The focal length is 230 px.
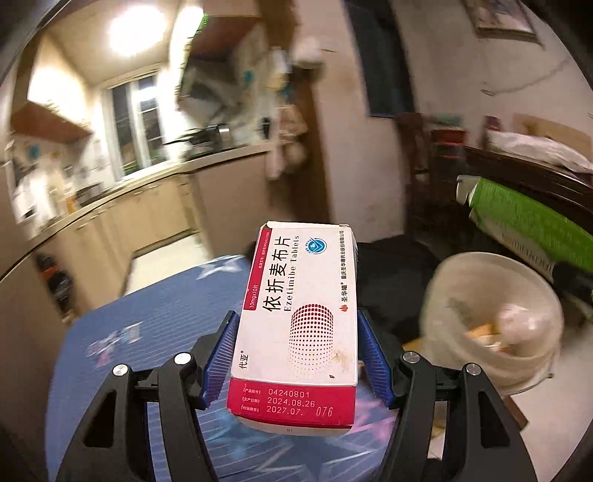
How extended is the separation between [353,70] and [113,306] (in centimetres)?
143.9

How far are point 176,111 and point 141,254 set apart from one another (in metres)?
1.824

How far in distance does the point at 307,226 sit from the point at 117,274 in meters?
1.946

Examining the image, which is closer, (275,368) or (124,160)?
(275,368)

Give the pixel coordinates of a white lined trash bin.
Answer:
(493, 318)

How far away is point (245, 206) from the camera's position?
1.173 metres

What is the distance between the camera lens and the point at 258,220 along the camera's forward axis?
123.8 centimetres

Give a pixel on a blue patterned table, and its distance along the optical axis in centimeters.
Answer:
(155, 326), 38.0 centimeters

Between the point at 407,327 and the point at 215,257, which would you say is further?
the point at 215,257

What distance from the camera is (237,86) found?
1381 millimetres

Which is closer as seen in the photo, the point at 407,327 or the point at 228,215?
the point at 407,327

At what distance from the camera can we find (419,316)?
70.1 centimetres

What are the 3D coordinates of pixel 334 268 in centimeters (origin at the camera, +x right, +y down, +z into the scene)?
(2.2, 0.9, 12.9)

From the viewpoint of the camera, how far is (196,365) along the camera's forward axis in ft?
0.240

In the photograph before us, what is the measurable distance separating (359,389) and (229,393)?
0.207 m

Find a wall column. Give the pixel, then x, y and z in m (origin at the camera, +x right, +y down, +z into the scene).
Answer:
[355, 148], at (0.313, -0.540, 1.070)

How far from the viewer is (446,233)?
144.2cm

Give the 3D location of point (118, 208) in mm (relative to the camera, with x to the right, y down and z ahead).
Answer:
(-1942, -475, 1902)

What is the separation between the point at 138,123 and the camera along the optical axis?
203.2 centimetres

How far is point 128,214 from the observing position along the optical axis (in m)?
1.995
